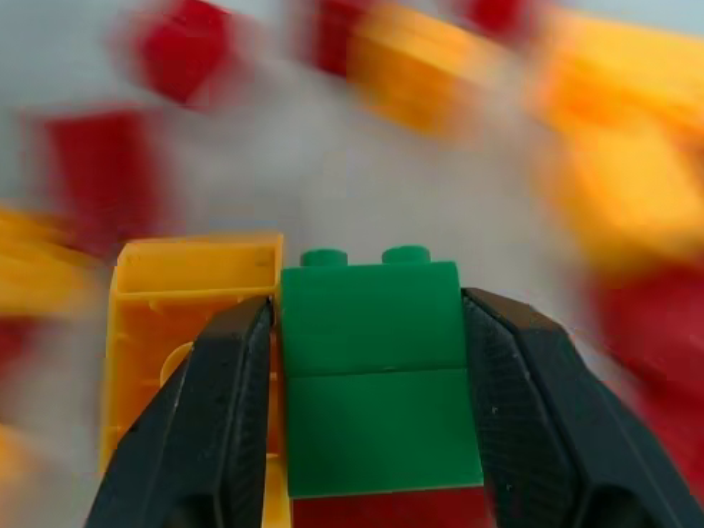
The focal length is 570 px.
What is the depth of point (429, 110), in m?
0.181
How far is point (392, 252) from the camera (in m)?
0.113
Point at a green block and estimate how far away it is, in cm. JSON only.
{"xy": [372, 431], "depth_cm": 9.2}
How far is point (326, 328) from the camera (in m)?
0.095
